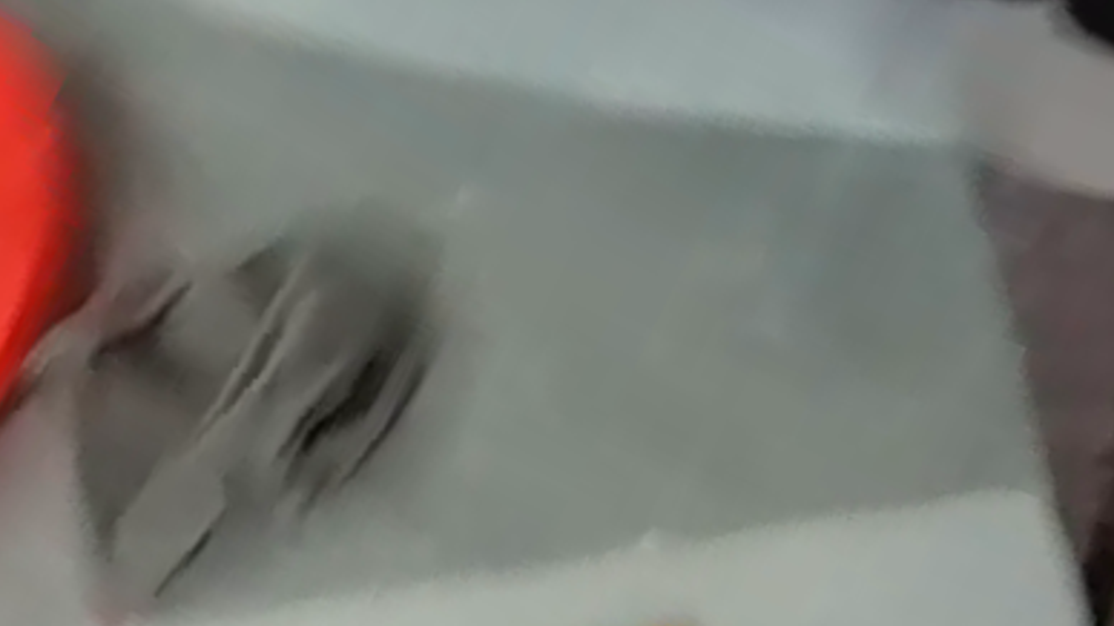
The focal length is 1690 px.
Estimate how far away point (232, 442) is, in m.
0.41
